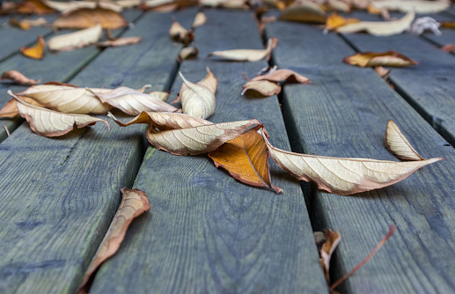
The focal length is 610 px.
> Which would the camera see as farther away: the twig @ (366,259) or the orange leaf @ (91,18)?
The orange leaf.
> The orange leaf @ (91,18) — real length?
~11.1 centimetres.
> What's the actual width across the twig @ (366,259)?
~0.2 centimetres.
